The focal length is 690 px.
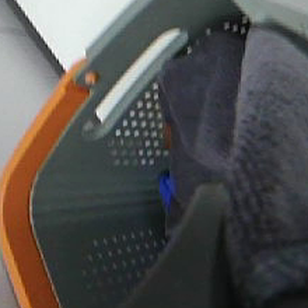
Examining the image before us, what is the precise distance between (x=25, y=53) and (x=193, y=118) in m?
0.316

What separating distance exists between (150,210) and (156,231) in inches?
0.71

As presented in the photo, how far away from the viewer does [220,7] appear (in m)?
0.458

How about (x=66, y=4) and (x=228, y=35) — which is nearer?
(x=228, y=35)

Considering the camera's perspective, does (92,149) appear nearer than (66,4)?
Yes

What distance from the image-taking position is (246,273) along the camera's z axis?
88mm

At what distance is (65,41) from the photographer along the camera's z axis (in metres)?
0.766

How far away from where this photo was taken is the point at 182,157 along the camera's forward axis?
55.8 centimetres

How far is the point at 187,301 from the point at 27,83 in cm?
67.2

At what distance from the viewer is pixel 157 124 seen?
0.561 m

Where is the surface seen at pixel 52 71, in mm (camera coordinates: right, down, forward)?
(-112, -91, 778)

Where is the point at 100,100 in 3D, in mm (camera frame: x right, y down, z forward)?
(-38, -38, 494)

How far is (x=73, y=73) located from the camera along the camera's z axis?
466 mm

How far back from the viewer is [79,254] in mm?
545

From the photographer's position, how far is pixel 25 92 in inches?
28.42

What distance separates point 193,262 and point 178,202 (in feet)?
1.617

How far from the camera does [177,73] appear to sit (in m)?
0.499

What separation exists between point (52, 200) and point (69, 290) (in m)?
0.066

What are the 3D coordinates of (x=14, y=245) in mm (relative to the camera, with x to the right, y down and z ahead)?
(-96, 63, 520)
